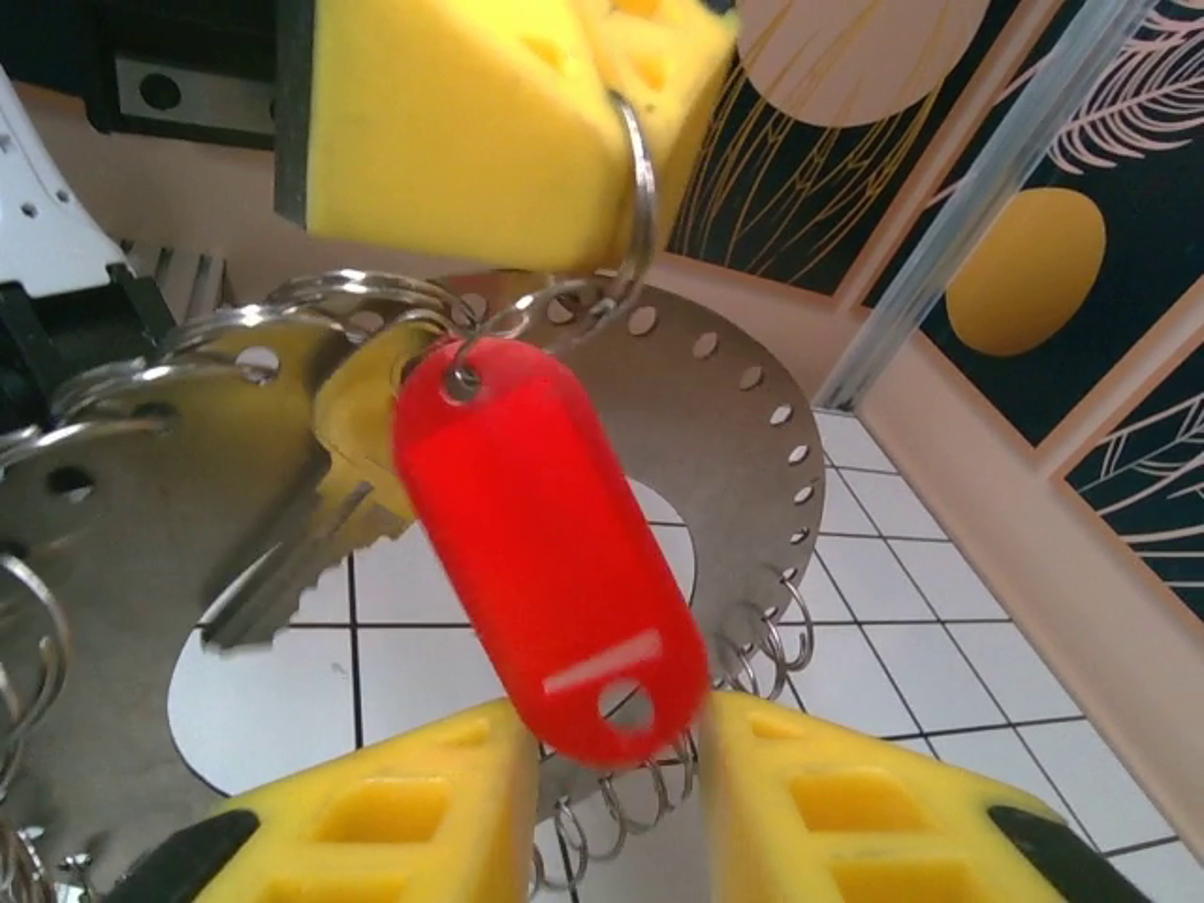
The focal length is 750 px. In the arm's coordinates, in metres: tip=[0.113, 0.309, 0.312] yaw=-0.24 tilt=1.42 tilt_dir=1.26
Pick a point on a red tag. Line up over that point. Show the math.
Red tag: at (544, 548)
Going straight down, the gripper lands at: (617, 733)
Gap right in the image ≈ -0.019 m
Gap up in the image ≈ -0.002 m
Image right, in the arm's axes = (cos(yaw), sin(yaw)) = (cos(-0.24), sin(-0.24)) = (0.971, -0.238)
Image up, in the arm's axes = (-sin(yaw), cos(yaw)) = (0.238, 0.971)
Move = gap right × image right + gap up × image up = -0.019 × (0.971, -0.238) + (-0.002) × (0.238, 0.971) = (-0.019, 0.003) m
Target = tip + move = (0.113, 0.309) + (-0.019, 0.003) = (0.094, 0.312) m
Length of the move = √((-0.019)² + 0.003²) = 0.019 m
Lined up already (within 0.02 m)? 0.019 < 0.02, so yes
